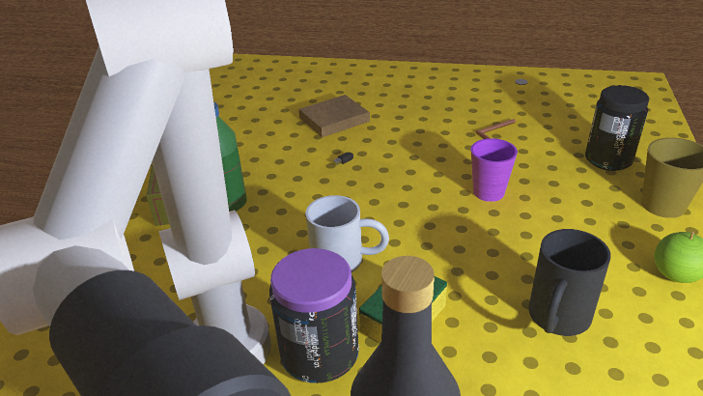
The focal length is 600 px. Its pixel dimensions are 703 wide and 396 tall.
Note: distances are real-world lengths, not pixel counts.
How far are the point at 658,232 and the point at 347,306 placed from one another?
485mm

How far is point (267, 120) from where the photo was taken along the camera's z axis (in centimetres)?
112.5

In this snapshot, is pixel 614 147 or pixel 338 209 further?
pixel 614 147

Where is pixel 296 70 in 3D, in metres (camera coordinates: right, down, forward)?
(-0.118, -0.273, 1.297)

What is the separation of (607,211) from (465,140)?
0.889 ft

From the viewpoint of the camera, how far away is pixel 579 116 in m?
1.088

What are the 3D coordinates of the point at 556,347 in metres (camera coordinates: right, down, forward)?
(0.230, 0.167, 0.669)

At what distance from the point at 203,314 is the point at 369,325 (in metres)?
0.186

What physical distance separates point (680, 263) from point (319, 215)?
44.3 centimetres

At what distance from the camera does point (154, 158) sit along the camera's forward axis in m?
0.455

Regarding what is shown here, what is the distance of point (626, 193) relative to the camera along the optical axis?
895mm

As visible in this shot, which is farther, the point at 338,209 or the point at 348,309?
the point at 338,209

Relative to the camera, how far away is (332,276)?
59.7 centimetres

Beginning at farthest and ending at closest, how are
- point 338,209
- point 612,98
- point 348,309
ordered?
point 612,98, point 338,209, point 348,309

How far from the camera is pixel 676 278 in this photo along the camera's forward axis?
72.3 centimetres

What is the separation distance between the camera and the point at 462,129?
3.498 feet

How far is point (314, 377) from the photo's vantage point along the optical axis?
0.630 m
